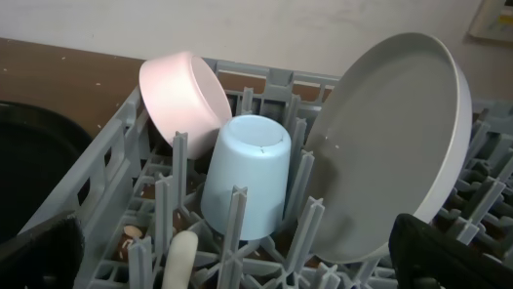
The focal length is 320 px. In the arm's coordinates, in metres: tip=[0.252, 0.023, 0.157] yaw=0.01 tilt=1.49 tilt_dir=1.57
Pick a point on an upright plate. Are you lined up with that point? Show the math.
Upright plate: pixel (391, 172)
Going straight down, the gripper lands: below the picture
Offset right in the picture ~ 0.118 m
Offset up in the picture ~ 0.108 m
Picture right, in the arm's axes = (cos(yaw), sin(yaw)) = (cos(0.01), sin(0.01)) = (1.000, 0.010)
Picture up, in the arm's axes = (-sin(yaw), cos(yaw)) = (-0.010, 1.000)
Move = offset right * picture right + offset up * picture up = 0.118 * (1.000, 0.010) + 0.108 * (-0.010, 1.000) = (0.117, 0.109) m
New position = tip + move = (0.252, 0.023) + (0.117, 0.109) = (0.369, 0.132) m
Distance to move = sqrt(0.117**2 + 0.109**2) = 0.160 m
Lined up (within 0.02 m)? 0.160 >= 0.02, so no
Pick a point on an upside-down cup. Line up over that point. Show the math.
Upside-down cup: pixel (249, 176)
Going straight down, the gripper lands: below the picture
Offset right in the picture ~ 0.020 m
Offset up in the picture ~ 0.116 m
Picture right, in the arm's axes = (cos(yaw), sin(yaw)) = (cos(0.01), sin(0.01)) = (1.000, 0.010)
Picture up, in the arm's axes = (-sin(yaw), cos(yaw)) = (-0.010, 1.000)
Move = offset right * picture right + offset up * picture up = 0.020 * (1.000, 0.010) + 0.116 * (-0.010, 1.000) = (0.019, 0.116) m
New position = tip + move = (0.252, 0.023) + (0.019, 0.116) = (0.271, 0.139) m
Distance to move = sqrt(0.019**2 + 0.116**2) = 0.118 m
Lined up already (within 0.02 m)? 0.118 >= 0.02, so no
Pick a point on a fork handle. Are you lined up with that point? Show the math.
Fork handle: pixel (182, 257)
Going straight down, the gripper lands: below the picture
Offset right in the picture ~ -0.022 m
Offset up in the picture ~ 0.085 m
Picture right, in the arm's axes = (cos(yaw), sin(yaw)) = (cos(0.01), sin(0.01)) = (1.000, 0.010)
Picture up, in the arm's axes = (-sin(yaw), cos(yaw)) = (-0.010, 1.000)
Move = offset right * picture right + offset up * picture up = -0.022 * (1.000, 0.010) + 0.085 * (-0.010, 1.000) = (-0.023, 0.085) m
New position = tip + move = (0.252, 0.023) + (-0.023, 0.085) = (0.229, 0.108) m
Distance to move = sqrt((-0.023)**2 + 0.085**2) = 0.088 m
Lined up (within 0.02 m)? 0.088 >= 0.02, so no
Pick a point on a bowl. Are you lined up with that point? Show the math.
Bowl: pixel (182, 94)
Going straight down, the gripper lands: below the picture
Offset right in the picture ~ -0.040 m
Offset up in the picture ~ 0.190 m
Picture right, in the arm's axes = (cos(yaw), sin(yaw)) = (cos(0.01), sin(0.01)) = (1.000, 0.010)
Picture up, in the arm's axes = (-sin(yaw), cos(yaw)) = (-0.010, 1.000)
Move = offset right * picture right + offset up * picture up = -0.040 * (1.000, 0.010) + 0.190 * (-0.010, 1.000) = (-0.042, 0.190) m
New position = tip + move = (0.252, 0.023) + (-0.042, 0.190) = (0.210, 0.213) m
Distance to move = sqrt((-0.042)**2 + 0.190**2) = 0.195 m
Lined up (within 0.02 m)? 0.195 >= 0.02, so no
